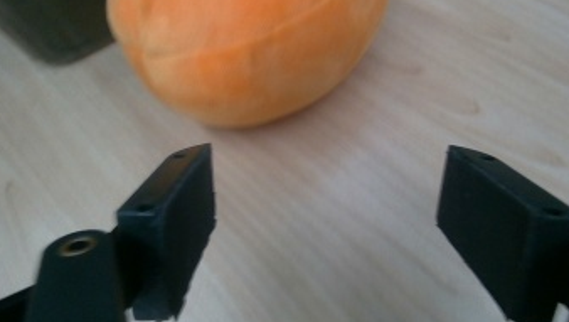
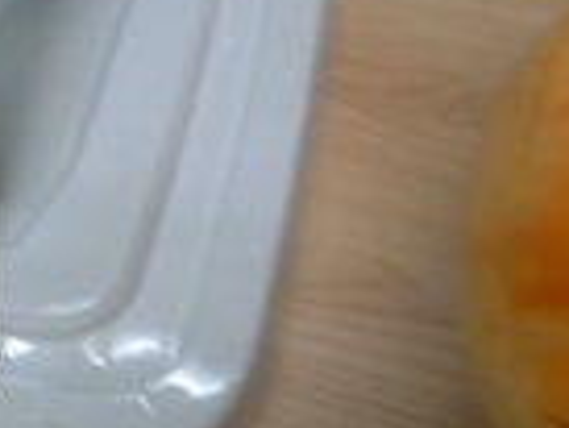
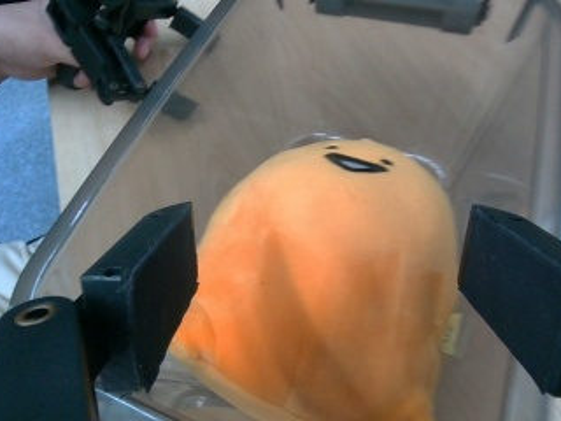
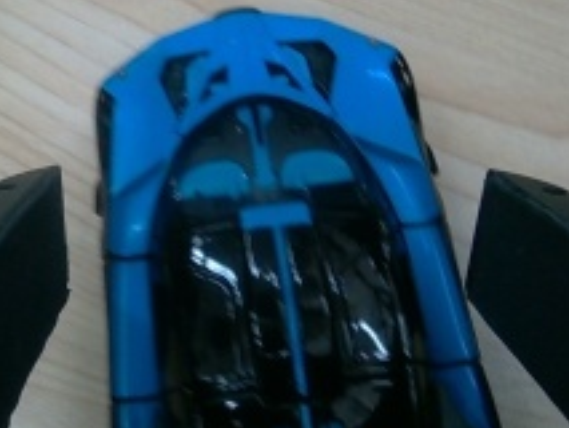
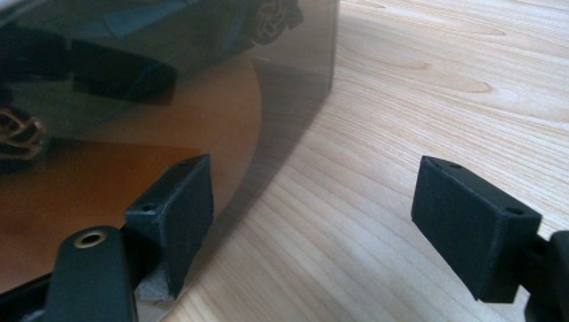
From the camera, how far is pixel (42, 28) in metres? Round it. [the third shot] Around 0.31 meters.
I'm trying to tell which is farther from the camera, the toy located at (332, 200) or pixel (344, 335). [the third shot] It's the toy located at (332, 200).
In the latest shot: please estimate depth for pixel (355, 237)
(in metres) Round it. 0.14 meters, roughly.
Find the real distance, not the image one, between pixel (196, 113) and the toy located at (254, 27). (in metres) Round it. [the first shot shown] That's roughly 0.05 meters.
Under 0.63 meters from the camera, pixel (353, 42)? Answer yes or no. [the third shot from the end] Yes.
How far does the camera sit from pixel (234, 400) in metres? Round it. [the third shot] Roughly 0.14 meters.
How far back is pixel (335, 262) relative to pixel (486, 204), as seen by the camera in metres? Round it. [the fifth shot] Depth difference is 0.06 meters.
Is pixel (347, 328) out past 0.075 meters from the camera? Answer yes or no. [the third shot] Yes.
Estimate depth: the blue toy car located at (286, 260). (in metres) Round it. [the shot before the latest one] The blue toy car located at (286, 260) sits about 0.09 meters away.
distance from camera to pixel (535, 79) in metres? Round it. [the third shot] The camera is 0.16 meters from pixel (535, 79).
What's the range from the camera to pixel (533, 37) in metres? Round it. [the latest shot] Somewhere near 0.20 meters.
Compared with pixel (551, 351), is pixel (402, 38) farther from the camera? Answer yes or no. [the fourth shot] Yes.
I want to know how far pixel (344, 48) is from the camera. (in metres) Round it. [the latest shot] 0.23 meters, roughly.
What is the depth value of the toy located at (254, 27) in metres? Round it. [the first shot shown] Estimated at 0.15 meters.
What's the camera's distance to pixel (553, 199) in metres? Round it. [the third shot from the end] Roughly 0.12 meters.
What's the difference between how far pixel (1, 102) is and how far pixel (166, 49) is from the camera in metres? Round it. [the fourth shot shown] It's 0.04 meters deeper.
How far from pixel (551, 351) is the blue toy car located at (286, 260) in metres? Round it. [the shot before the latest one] Just about 0.04 meters.
